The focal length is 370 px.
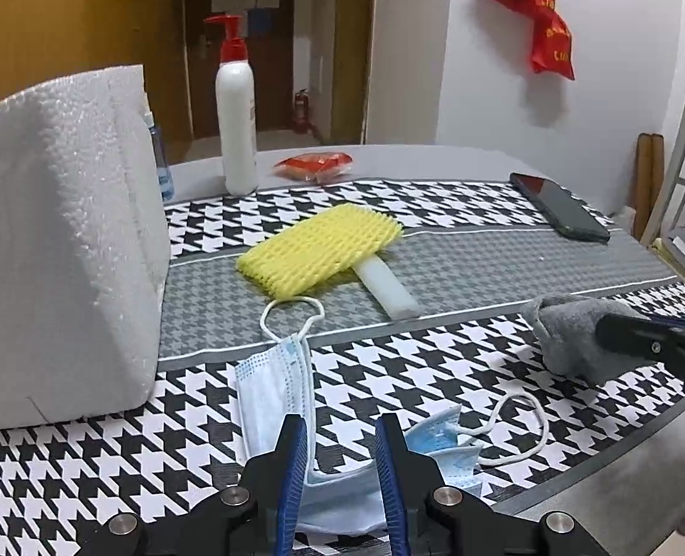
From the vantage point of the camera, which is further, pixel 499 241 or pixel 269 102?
pixel 269 102

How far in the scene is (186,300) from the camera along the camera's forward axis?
24.3cm

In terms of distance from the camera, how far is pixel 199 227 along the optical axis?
0.33 meters

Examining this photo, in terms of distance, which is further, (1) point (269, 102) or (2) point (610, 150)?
(1) point (269, 102)

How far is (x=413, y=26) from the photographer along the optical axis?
132.0cm

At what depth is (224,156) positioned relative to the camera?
36.1 centimetres

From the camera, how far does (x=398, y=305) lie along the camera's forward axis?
23.2 cm

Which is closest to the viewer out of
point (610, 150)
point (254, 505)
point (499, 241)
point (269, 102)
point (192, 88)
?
point (254, 505)

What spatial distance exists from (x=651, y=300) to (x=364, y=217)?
289 millimetres

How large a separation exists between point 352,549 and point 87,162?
7.33 inches

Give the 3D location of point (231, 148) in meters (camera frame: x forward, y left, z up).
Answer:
(0.353, 0.111, 0.134)

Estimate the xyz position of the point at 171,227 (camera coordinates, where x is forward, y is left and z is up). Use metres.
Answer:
(0.334, 0.164, 0.053)

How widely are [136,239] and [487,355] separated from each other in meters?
0.21

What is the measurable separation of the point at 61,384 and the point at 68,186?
10.0 cm

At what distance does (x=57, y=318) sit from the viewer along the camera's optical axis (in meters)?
0.12

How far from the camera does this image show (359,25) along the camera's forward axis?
2.25m

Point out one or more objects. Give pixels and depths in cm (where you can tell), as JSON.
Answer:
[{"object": "blue face mask", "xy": [270, 392], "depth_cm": 17.3}, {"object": "grey cloth", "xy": [568, 331], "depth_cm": 16.5}, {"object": "white foam stick", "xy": [392, 289], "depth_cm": 24.3}, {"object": "white foam box", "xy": [9, 271]}, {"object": "yellow foam net", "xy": [319, 252]}]

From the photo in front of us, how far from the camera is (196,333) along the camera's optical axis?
21.7cm
